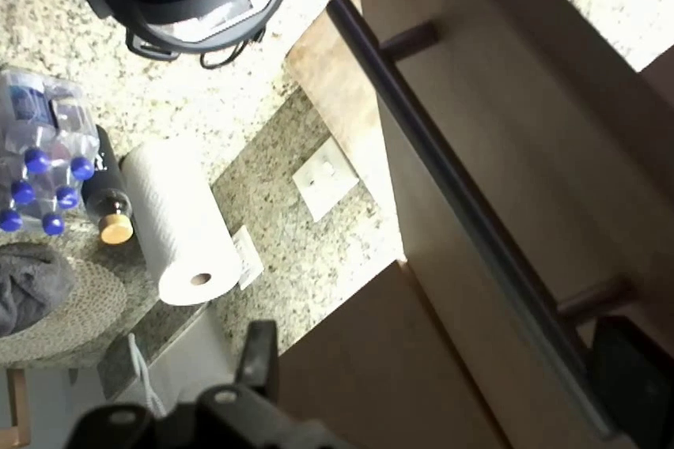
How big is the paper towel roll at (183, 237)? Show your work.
Physical span ≈ 33.0 cm
Edges: (142, 144), (211, 301)
Span in the image = √((211 - 142)² + (301 - 144)²) = 171 px
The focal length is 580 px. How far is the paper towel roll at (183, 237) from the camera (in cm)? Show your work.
Distance from the camera = focal length · physical span / span in the image = 580 · 33.0 / 171 = 111.9 cm
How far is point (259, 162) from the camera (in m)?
1.202
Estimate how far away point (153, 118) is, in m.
1.060
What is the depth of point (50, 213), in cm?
94.8
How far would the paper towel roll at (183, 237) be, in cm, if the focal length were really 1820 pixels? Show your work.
Distance from the camera = focal length · physical span / span in the image = 1820 · 33.0 / 171 = 351.2 cm
